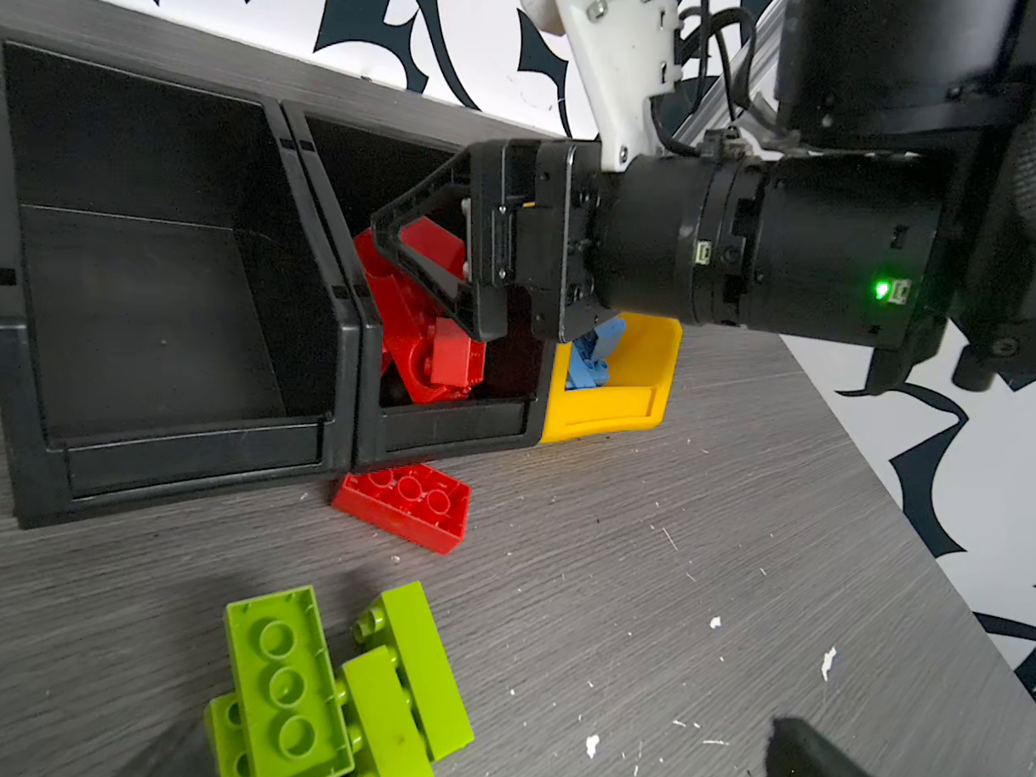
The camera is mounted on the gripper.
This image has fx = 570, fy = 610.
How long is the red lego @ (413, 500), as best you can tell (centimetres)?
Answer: around 6.1cm
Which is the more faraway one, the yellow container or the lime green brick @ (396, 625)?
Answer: the yellow container
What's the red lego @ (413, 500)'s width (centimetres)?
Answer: around 3.5cm
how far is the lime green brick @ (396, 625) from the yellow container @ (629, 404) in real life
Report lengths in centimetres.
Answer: around 22.4cm
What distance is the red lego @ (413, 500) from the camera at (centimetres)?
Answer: around 28.1cm
